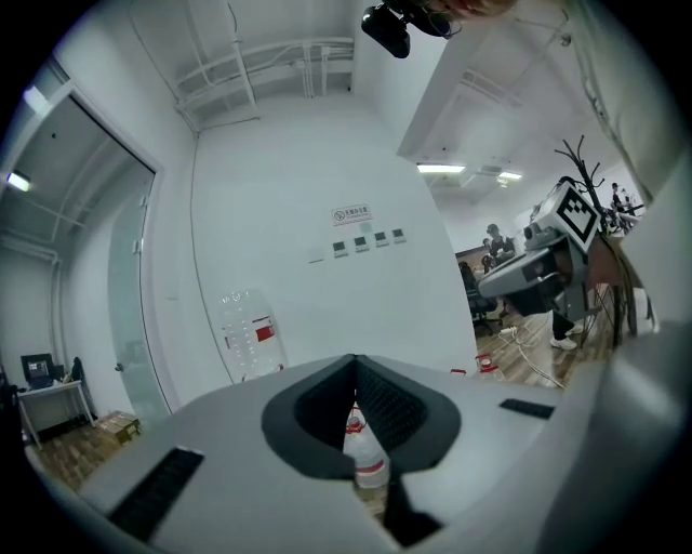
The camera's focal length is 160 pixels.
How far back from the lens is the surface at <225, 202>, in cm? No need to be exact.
About 94 cm.
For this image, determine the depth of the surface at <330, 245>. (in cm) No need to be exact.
Its depth is about 98 cm.
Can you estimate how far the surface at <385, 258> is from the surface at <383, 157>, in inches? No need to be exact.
33 in or so.
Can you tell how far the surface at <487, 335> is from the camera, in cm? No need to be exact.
195 cm, roughly.
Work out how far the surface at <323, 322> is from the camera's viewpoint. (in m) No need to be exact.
I'd estimate 0.92 m.
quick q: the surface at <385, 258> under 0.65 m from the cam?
no
